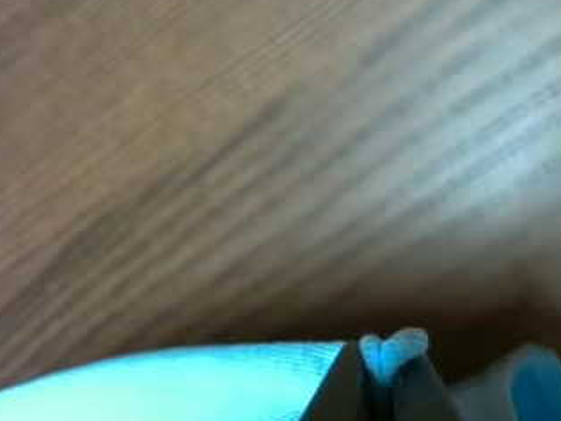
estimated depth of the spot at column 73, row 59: 246 mm.
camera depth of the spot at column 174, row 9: 219 mm.
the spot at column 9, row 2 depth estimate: 261 mm.
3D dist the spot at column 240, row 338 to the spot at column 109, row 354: 65 mm.
